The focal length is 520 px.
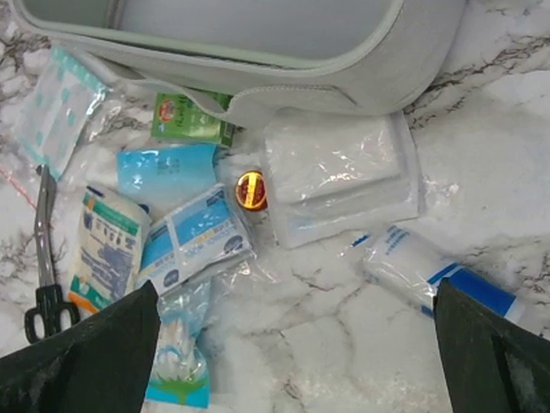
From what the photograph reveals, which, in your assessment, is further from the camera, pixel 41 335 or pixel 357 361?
pixel 41 335

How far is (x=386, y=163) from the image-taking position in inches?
11.38

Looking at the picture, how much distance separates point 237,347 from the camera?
13.66 inches

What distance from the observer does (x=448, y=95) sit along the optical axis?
290 mm

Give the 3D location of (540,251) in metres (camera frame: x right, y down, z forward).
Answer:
(0.138, 0.023, 0.262)

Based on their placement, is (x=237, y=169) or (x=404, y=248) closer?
(x=404, y=248)

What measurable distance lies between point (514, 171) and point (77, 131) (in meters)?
0.321

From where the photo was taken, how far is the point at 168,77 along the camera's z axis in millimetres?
308

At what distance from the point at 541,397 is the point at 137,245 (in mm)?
309

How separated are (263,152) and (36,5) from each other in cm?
16.2

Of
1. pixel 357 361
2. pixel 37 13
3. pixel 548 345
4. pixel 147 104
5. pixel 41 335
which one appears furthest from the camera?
pixel 41 335

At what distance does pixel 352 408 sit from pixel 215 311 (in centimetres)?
11.0

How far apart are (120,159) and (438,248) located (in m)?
0.240

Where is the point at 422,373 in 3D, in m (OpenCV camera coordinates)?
(0.084, 0.095, 0.287)

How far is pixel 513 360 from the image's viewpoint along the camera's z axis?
87 mm

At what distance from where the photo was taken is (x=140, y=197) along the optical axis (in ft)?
1.269

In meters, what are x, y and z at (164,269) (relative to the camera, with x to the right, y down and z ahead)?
(-0.072, 0.042, 0.349)

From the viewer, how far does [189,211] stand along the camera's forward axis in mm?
352

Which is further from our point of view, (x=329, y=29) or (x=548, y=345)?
(x=329, y=29)

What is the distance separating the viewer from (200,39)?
35.9cm

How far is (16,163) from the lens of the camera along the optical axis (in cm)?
46.1

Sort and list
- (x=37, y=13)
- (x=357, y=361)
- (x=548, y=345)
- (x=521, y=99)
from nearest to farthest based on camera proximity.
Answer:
(x=548, y=345), (x=521, y=99), (x=357, y=361), (x=37, y=13)

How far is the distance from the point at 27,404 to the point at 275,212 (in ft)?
0.796
